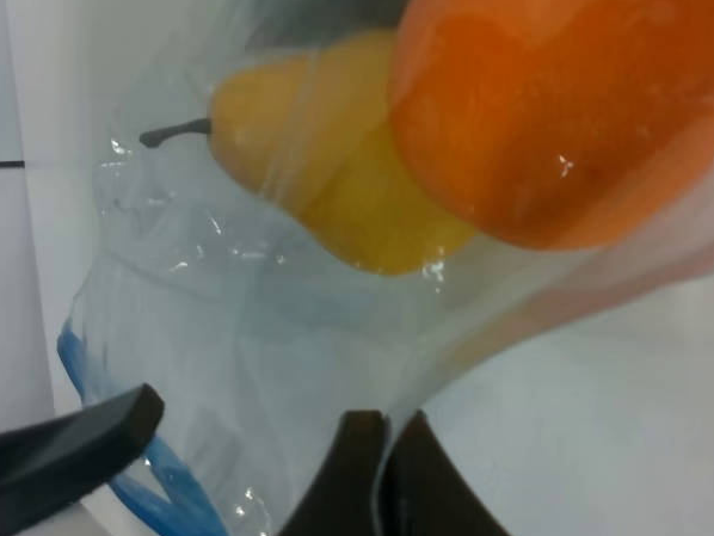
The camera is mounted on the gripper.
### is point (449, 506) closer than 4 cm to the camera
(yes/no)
no

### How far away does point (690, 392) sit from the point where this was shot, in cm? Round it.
around 18 cm

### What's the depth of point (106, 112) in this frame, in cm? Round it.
around 41 cm

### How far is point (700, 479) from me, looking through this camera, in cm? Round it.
around 18 cm

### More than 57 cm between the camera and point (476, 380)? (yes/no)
no

